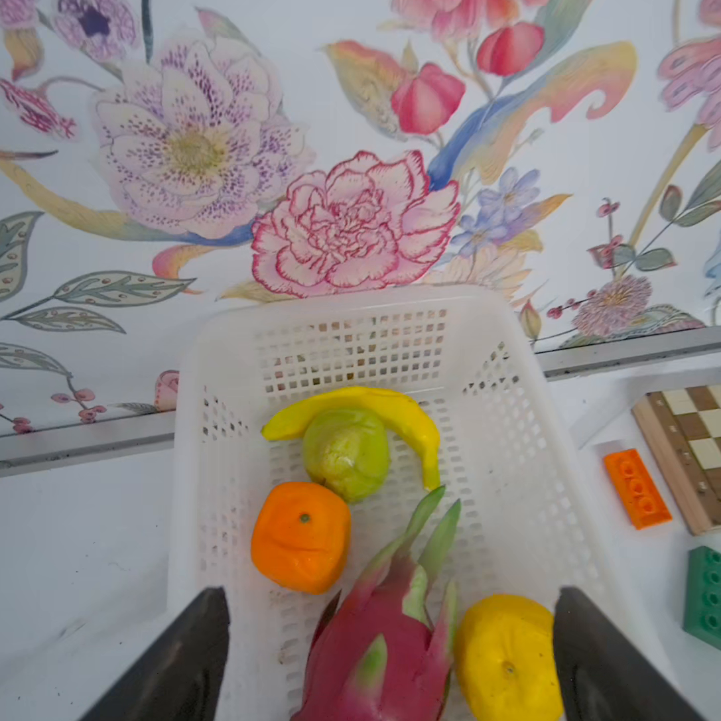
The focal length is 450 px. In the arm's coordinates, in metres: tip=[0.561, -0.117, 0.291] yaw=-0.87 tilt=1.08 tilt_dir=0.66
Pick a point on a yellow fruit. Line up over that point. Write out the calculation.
Yellow fruit: pixel (505, 666)
Spot straight below the gripper: (363, 667)
Error right in the picture ~ 0.087 m
Error up in the picture ~ 0.000 m
Picture right, in the arm's axes = (cos(yaw), sin(yaw)) = (cos(-0.87), sin(-0.87)) = (0.645, -0.764)
Picture up, in the arm's axes = (-sin(yaw), cos(yaw)) = (0.764, 0.645)
Move = error right * picture right + error up * picture up = 0.087 * (0.645, -0.764) + 0.000 * (0.764, 0.645) = (0.056, -0.066) m
New position = tip + move = (0.561, -0.117) + (0.056, -0.066) = (0.617, -0.183) m
Length of the move = sqrt(0.056**2 + (-0.066)**2) = 0.087 m
Already lined up (within 0.02 m)? 0.087 >= 0.02, so no
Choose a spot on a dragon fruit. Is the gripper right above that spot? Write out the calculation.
Dragon fruit: pixel (381, 655)
Spot straight below the gripper: (363, 667)
Error right in the picture ~ 0.011 m
Error up in the picture ~ 0.005 m
Picture right, in the arm's axes = (cos(yaw), sin(yaw)) = (cos(-0.87), sin(-0.87)) = (0.645, -0.764)
Picture up, in the arm's axes = (-sin(yaw), cos(yaw)) = (0.764, 0.645)
Move = error right * picture right + error up * picture up = 0.011 * (0.645, -0.764) + 0.005 * (0.764, 0.645) = (0.011, -0.005) m
New position = tip + move = (0.561, -0.117) + (0.011, -0.005) = (0.572, -0.122) m
Length of the move = sqrt(0.011**2 + (-0.005)**2) = 0.012 m
Lined up (within 0.02 m)? 0.012 < 0.02, so yes
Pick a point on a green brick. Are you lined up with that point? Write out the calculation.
Green brick: pixel (713, 591)
Spot straight below the gripper: (363, 667)
Error right in the picture ~ 0.276 m
Error up in the picture ~ 0.047 m
Picture right, in the arm's axes = (cos(yaw), sin(yaw)) = (cos(-0.87), sin(-0.87)) = (0.645, -0.764)
Picture up, in the arm's axes = (-sin(yaw), cos(yaw)) = (0.764, 0.645)
Move = error right * picture right + error up * picture up = 0.276 * (0.645, -0.764) + 0.047 * (0.764, 0.645) = (0.214, -0.181) m
New position = tip + move = (0.561, -0.117) + (0.214, -0.181) = (0.775, -0.298) m
Length of the move = sqrt(0.214**2 + (-0.181)**2) = 0.280 m
Lined up (within 0.02 m)? 0.280 >= 0.02, so no
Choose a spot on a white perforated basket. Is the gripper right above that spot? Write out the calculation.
White perforated basket: pixel (434, 343)
Spot straight below the gripper: (363, 667)
Error right in the picture ~ 0.060 m
Error up in the picture ~ 0.236 m
Picture right, in the arm's axes = (cos(yaw), sin(yaw)) = (cos(-0.87), sin(-0.87)) = (0.645, -0.764)
Picture up, in the arm's axes = (-sin(yaw), cos(yaw)) = (0.764, 0.645)
Move = error right * picture right + error up * picture up = 0.060 * (0.645, -0.764) + 0.236 * (0.764, 0.645) = (0.219, 0.106) m
New position = tip + move = (0.561, -0.117) + (0.219, 0.106) = (0.780, -0.011) m
Length of the move = sqrt(0.219**2 + 0.106**2) = 0.243 m
Lined up (within 0.02 m)? 0.243 >= 0.02, so no
